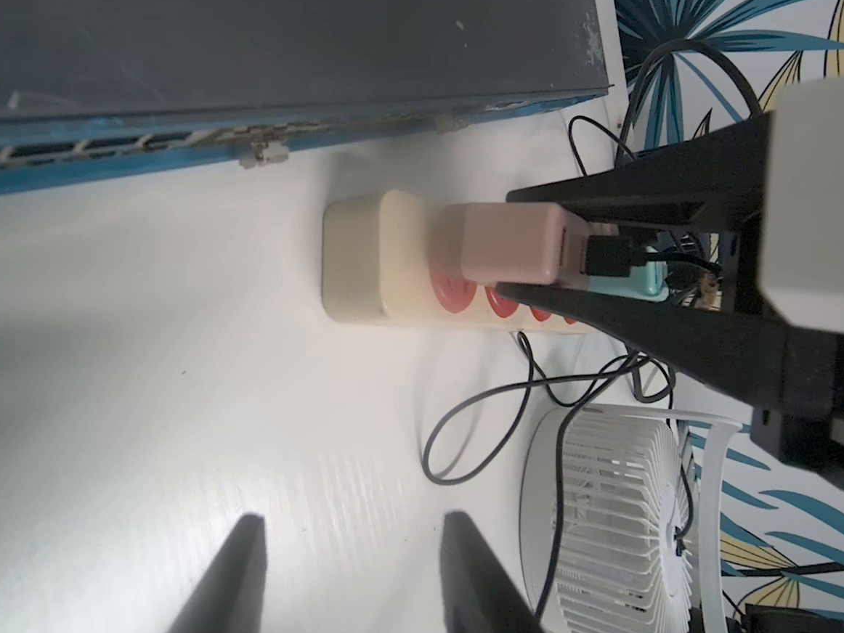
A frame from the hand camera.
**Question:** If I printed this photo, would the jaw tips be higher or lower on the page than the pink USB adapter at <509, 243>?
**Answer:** lower

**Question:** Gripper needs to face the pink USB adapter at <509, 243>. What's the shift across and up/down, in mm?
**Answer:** right: 54; up: 17

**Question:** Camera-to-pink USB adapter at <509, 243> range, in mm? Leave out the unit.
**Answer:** 165

